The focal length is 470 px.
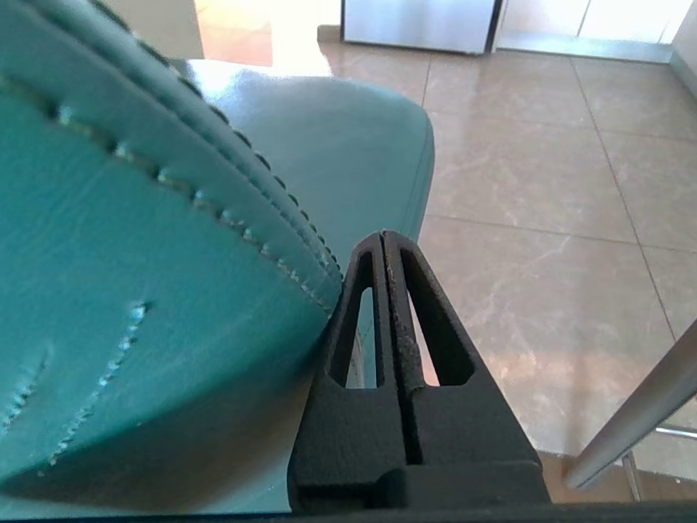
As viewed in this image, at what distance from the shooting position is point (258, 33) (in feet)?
7.019

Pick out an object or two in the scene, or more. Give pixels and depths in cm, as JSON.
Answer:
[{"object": "metal leg", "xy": [681, 370], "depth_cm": 50.9}]

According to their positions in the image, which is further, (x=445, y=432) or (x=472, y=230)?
(x=472, y=230)

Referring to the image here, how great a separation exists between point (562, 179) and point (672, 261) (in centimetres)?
38.6

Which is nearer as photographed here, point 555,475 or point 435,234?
point 555,475

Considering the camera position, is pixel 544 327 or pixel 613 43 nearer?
pixel 544 327

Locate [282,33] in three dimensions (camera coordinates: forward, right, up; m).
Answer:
(2.148, -0.307, 1.059)

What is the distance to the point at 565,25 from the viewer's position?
1893mm

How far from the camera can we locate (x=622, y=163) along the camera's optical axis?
57.64 inches

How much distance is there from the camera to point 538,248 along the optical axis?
1174 millimetres

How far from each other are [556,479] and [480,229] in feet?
2.074

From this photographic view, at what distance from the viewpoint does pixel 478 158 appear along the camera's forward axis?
4.817ft

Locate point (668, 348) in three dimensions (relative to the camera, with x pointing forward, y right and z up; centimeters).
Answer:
(96.8, 66.7, -18.1)

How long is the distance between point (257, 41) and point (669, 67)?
1.787 metres

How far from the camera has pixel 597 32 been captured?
74.07 inches

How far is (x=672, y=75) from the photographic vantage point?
194.3 cm

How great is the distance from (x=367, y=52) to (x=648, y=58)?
115.3 centimetres

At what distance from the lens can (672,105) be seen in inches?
68.96
